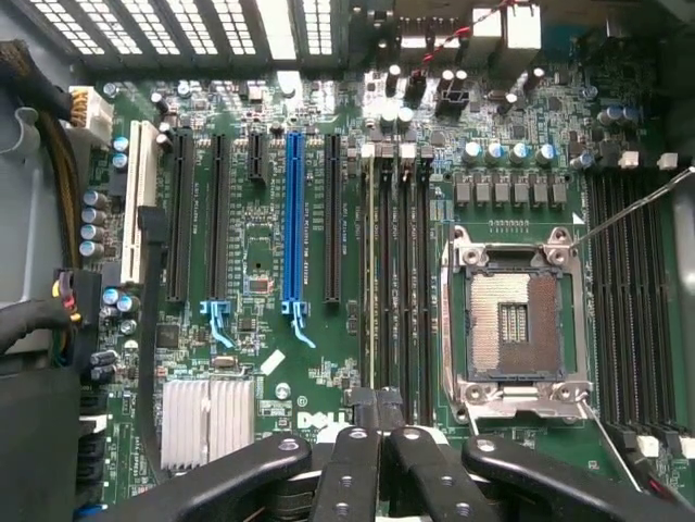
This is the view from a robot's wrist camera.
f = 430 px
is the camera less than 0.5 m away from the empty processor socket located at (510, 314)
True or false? True.
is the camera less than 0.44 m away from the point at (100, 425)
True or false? True.
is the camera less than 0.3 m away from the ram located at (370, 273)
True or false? True.
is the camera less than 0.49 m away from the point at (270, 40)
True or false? True.
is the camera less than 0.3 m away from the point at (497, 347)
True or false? True.
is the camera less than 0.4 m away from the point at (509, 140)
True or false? True.
